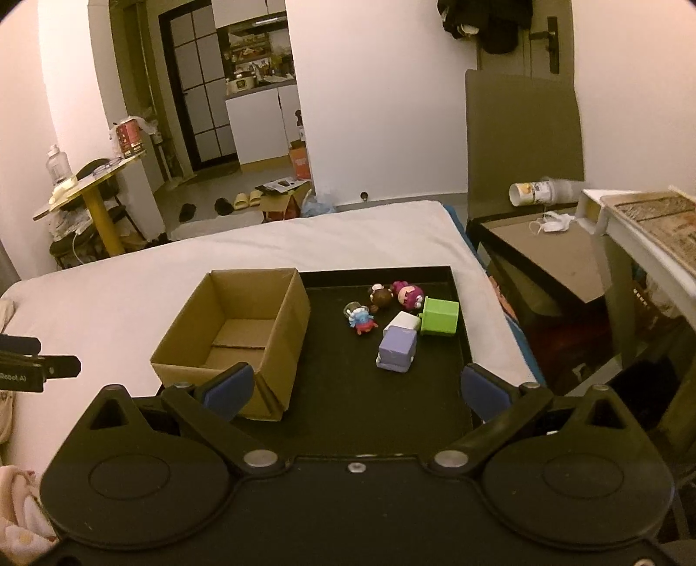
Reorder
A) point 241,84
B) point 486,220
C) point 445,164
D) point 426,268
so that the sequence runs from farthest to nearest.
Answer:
point 241,84, point 445,164, point 486,220, point 426,268

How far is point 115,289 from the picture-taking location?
23.48 inches

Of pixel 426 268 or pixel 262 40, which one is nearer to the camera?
pixel 426 268

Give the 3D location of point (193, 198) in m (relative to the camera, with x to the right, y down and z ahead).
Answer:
(-1.251, -0.671, 2.156)

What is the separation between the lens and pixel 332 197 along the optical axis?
1.59 meters

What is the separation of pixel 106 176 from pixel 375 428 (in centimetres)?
102.0

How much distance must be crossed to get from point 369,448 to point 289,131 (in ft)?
8.14

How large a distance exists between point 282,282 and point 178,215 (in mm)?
1961

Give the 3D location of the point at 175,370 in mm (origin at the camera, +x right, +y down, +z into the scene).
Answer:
(-188, 85, 286)

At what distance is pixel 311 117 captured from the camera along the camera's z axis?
1324mm

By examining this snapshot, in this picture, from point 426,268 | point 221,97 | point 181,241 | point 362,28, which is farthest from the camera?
point 221,97

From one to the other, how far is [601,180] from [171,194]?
2849 mm

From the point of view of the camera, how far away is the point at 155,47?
1.89 metres

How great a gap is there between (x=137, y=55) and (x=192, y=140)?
1104 millimetres

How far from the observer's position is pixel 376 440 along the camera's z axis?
1.010 ft

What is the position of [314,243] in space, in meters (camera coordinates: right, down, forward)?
(-0.090, -0.089, 0.646)

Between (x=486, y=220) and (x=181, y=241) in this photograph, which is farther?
(x=181, y=241)

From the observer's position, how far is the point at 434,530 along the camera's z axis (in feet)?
0.12

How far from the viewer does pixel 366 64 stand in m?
1.17

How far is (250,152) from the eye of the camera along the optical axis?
2.37 metres

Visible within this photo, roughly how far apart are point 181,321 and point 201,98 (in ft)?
9.62

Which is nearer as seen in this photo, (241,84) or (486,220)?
(486,220)

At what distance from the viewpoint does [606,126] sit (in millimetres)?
550
